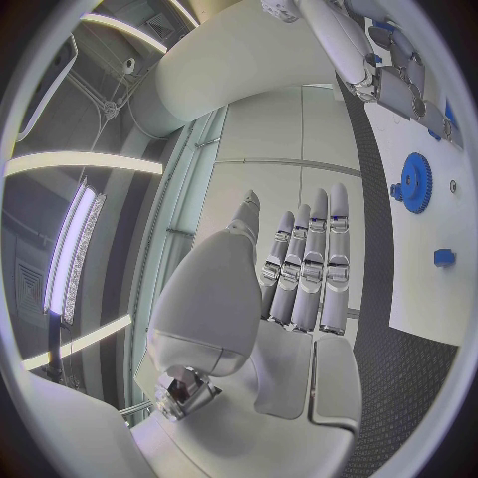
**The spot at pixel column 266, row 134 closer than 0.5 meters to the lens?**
no

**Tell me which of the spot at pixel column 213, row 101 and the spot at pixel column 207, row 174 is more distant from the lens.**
spot at pixel column 207, row 174

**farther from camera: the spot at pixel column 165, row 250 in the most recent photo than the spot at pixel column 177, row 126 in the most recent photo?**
yes

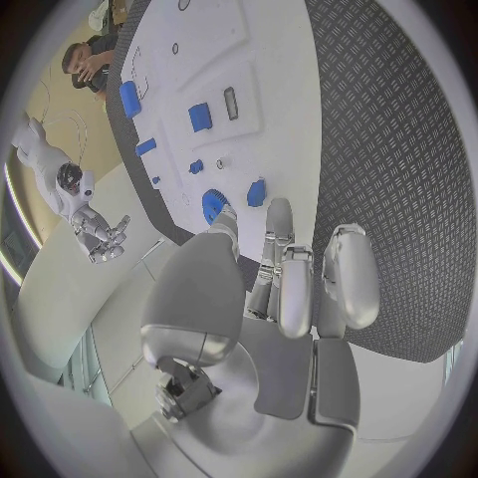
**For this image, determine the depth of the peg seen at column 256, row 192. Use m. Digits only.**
0.13

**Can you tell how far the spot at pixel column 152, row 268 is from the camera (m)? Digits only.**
1.28

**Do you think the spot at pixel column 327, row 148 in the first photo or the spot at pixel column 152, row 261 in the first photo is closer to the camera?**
spot at pixel column 327, row 148 in the first photo

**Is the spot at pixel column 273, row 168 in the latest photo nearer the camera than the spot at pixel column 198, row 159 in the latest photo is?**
yes

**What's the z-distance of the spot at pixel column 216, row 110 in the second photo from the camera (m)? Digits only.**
0.11

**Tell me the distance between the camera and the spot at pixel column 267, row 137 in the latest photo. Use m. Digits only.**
0.11

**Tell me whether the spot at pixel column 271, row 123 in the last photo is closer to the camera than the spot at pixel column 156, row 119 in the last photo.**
yes

